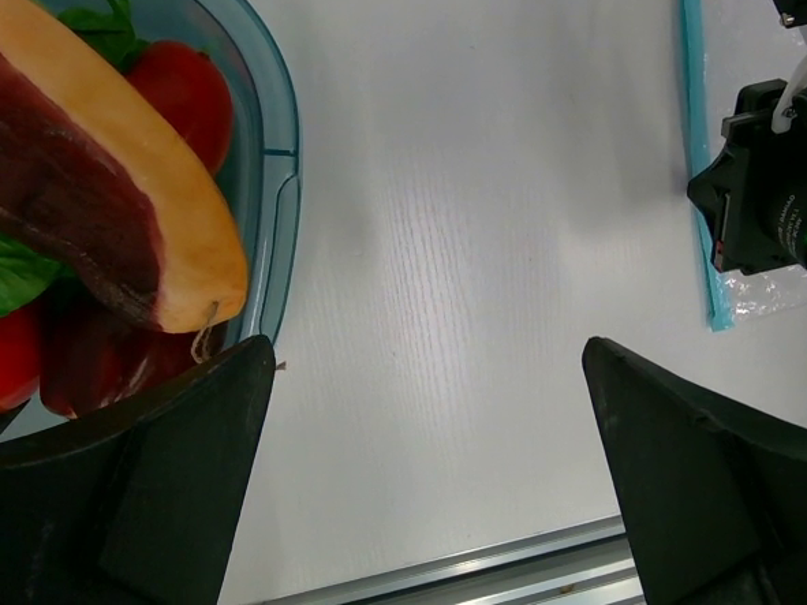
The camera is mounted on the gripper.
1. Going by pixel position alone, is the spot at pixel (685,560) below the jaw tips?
yes
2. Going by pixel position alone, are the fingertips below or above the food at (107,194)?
below
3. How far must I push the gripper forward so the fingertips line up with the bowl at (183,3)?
~15.3 centimeters
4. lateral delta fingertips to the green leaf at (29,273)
left 17.2 centimeters
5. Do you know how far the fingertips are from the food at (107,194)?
~16.2 centimeters
